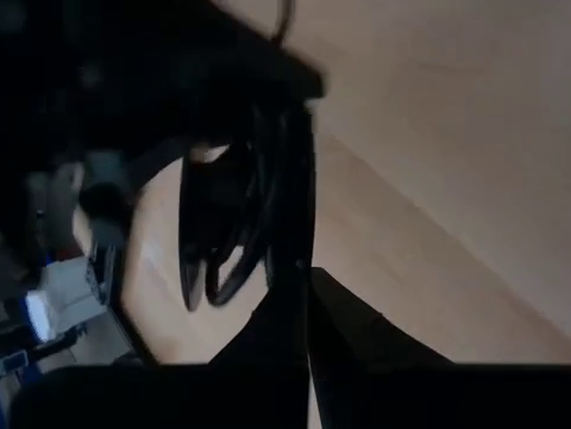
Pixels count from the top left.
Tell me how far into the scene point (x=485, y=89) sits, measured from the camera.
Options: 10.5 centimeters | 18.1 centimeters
18.1 centimeters

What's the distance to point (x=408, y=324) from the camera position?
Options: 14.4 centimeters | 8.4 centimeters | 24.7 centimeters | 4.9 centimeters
24.7 centimeters

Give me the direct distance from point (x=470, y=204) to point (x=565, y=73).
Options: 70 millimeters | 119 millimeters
70 millimeters

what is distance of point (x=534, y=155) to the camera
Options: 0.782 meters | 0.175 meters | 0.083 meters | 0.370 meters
0.175 meters

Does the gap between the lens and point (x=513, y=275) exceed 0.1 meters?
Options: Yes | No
Yes

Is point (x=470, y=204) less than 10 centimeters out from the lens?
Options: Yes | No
No

